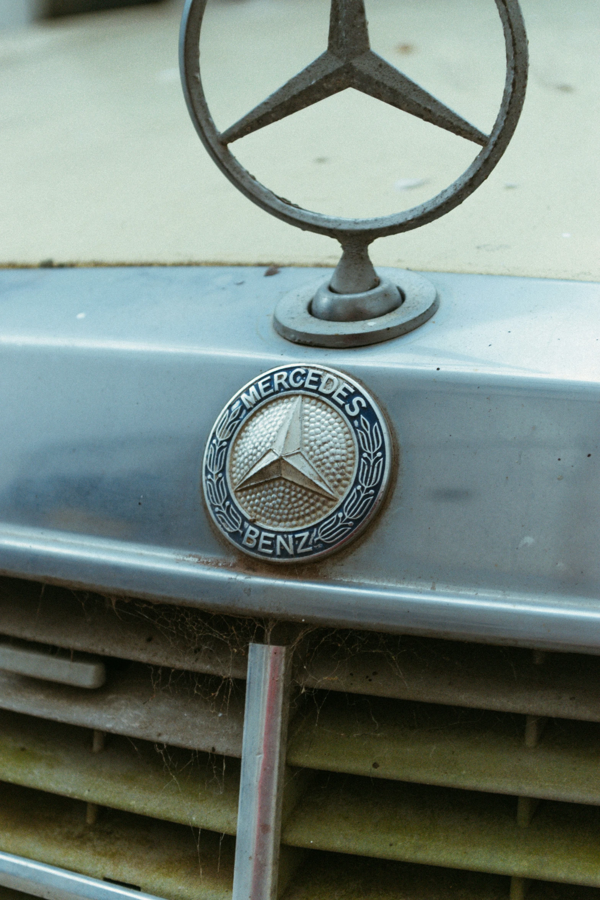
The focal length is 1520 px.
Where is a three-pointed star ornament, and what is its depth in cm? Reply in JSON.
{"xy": [288, 458], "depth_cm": 33.7}
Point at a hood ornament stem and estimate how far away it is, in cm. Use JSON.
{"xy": [353, 269], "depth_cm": 35.6}
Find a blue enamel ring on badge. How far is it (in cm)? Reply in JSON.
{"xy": [296, 463], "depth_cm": 33.6}
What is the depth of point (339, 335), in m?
0.348
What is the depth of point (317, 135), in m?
0.469
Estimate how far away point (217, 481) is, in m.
0.344
